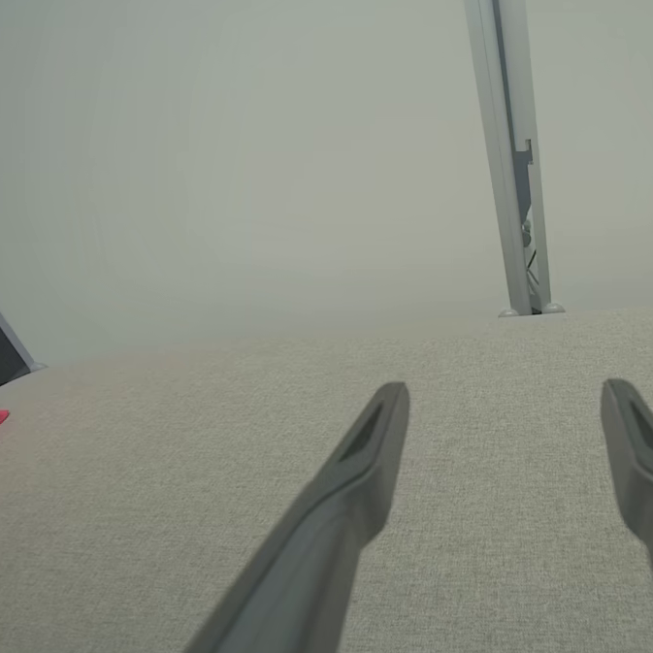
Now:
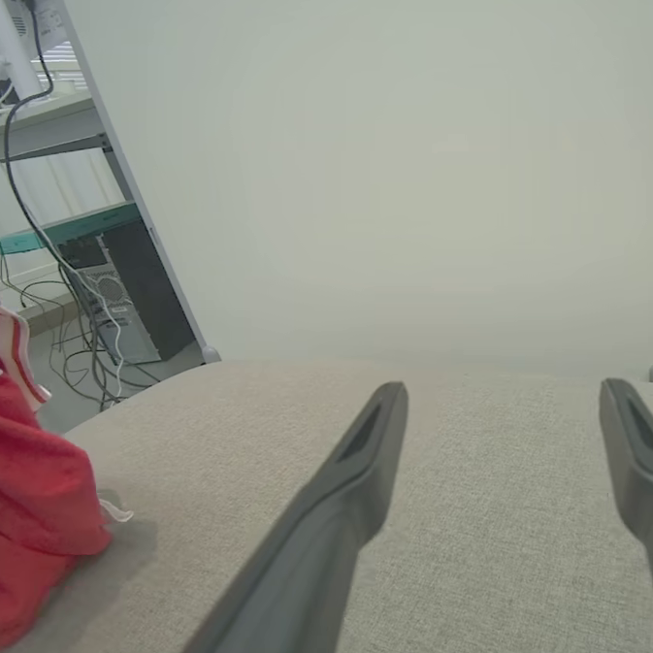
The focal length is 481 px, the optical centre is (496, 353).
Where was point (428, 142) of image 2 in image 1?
[249, 119]
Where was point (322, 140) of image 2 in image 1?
[134, 123]
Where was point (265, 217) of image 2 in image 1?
[81, 212]
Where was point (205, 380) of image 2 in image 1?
[33, 385]
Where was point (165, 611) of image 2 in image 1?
[16, 574]
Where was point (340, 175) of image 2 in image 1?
[159, 159]
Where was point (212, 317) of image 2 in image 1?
[36, 330]
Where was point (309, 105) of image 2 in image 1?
[113, 87]
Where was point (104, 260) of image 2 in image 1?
out of view
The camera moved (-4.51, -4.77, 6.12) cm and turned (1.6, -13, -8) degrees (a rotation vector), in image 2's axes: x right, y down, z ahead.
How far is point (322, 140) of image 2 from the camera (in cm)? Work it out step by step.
In image 1: (134, 123)
Lens distortion: too large to triangulate
Depth ≈ 75.6 cm
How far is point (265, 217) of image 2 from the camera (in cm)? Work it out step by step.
In image 1: (81, 212)
Lens distortion: too large to triangulate
Depth ≈ 86.3 cm
